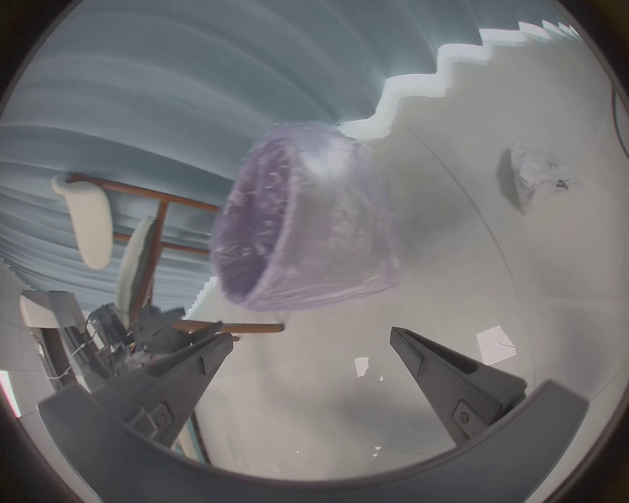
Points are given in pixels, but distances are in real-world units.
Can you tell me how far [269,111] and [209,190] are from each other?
1.108 ft

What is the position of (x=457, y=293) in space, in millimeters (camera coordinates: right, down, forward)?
(222, 64, 214)

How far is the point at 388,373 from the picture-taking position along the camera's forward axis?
0.854ft

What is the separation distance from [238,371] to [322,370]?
0.542m

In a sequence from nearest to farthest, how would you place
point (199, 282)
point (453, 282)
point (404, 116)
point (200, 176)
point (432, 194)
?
1. point (453, 282)
2. point (432, 194)
3. point (404, 116)
4. point (200, 176)
5. point (199, 282)

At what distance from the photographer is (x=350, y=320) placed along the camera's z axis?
34.3 centimetres

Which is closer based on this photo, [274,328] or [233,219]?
[233,219]

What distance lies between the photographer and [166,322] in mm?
158

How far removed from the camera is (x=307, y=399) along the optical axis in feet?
1.230

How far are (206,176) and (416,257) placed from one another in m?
0.636

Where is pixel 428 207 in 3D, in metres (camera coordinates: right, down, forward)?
(0.206, -0.080, 0.271)

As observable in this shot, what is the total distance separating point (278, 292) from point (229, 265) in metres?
0.134

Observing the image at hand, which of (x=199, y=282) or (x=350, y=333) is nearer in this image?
(x=350, y=333)

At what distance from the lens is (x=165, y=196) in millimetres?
416

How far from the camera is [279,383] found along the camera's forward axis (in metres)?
0.461

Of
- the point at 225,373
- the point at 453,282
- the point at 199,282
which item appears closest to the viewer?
the point at 453,282

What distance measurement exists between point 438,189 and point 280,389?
671 mm

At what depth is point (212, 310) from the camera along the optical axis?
103.5cm

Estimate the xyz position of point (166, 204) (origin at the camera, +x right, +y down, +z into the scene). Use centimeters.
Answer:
(-47.0, -15.0, 43.2)

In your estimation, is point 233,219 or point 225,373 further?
point 225,373

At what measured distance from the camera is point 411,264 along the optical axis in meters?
0.280

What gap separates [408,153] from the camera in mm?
307

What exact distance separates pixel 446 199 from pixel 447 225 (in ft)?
0.150
